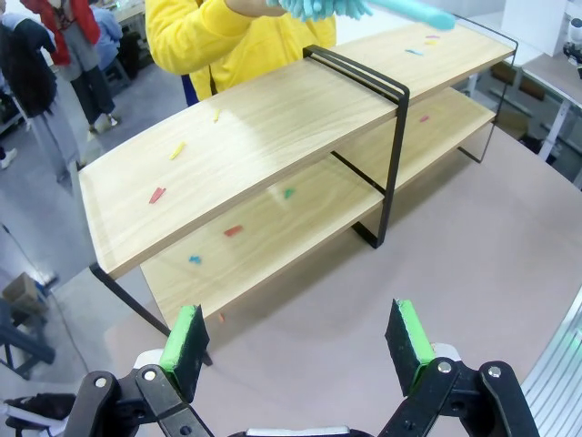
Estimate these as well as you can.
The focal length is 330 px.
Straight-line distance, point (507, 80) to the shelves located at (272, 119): 294.2 cm.
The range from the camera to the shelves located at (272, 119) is 39.7 cm.
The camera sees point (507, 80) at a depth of 228.5 cm.
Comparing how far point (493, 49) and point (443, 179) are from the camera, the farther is point (443, 179).
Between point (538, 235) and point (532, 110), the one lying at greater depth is point (532, 110).
